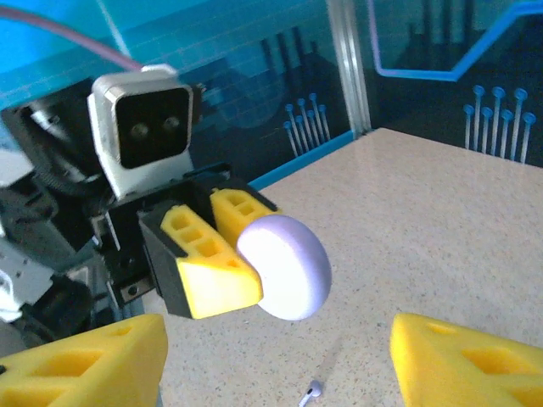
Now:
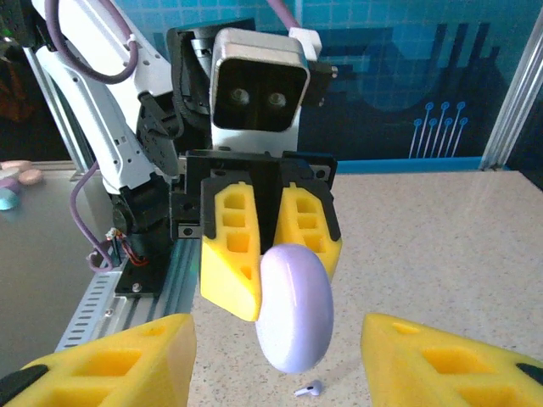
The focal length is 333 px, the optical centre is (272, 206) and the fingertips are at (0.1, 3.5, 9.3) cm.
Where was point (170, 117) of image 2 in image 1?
[34, 199]
